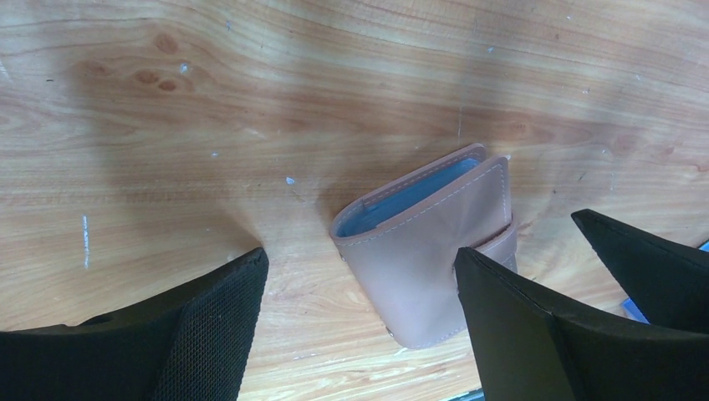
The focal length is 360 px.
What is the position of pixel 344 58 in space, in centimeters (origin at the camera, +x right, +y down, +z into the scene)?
(-0.5, -4.7, 11.6)

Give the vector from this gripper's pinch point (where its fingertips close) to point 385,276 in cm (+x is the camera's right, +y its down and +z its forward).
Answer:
(1.1, 1.2, 0.5)

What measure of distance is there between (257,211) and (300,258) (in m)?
0.034

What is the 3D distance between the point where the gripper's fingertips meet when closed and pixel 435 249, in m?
0.032

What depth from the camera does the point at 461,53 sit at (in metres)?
0.130

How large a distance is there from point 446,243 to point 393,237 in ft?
0.094

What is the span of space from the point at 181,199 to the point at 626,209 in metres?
0.274

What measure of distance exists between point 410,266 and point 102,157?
11.6cm

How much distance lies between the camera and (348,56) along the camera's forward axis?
116mm

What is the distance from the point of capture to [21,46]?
86 millimetres

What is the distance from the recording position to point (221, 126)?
0.114 m

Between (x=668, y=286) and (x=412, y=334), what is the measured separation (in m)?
0.124

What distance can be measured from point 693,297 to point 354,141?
0.168 m

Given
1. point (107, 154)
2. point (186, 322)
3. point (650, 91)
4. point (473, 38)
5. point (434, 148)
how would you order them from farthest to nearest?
1. point (650, 91)
2. point (434, 148)
3. point (473, 38)
4. point (107, 154)
5. point (186, 322)

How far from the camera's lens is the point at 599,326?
0.067 m

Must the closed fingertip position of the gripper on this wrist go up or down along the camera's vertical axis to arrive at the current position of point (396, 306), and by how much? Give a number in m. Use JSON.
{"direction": "down", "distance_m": 0.030}

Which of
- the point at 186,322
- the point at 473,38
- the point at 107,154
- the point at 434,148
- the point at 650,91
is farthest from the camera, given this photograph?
the point at 650,91

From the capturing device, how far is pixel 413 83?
13.0cm

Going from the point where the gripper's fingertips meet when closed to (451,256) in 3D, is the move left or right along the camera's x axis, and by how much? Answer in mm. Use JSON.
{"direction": "right", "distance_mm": 41}

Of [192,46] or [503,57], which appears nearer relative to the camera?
[192,46]

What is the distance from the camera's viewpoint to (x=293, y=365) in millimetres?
208

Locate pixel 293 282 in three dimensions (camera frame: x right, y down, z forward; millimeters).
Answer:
(-31, 37, 168)

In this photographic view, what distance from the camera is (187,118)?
0.109m

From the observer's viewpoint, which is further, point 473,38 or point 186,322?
point 473,38

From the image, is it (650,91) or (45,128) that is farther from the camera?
(650,91)

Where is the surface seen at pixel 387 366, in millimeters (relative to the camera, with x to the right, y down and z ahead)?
(18, 113, 251)

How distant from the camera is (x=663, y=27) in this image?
15.9 centimetres
